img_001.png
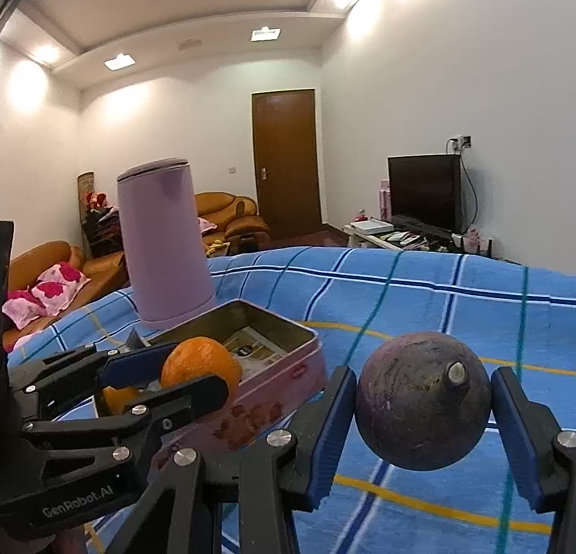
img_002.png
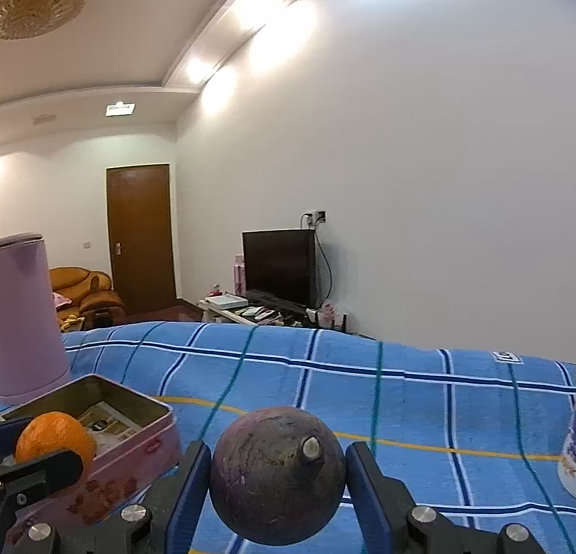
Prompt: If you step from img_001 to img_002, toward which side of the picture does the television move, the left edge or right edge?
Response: left edge

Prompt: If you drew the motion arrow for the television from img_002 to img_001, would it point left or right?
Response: right

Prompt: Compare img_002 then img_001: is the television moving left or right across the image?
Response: right

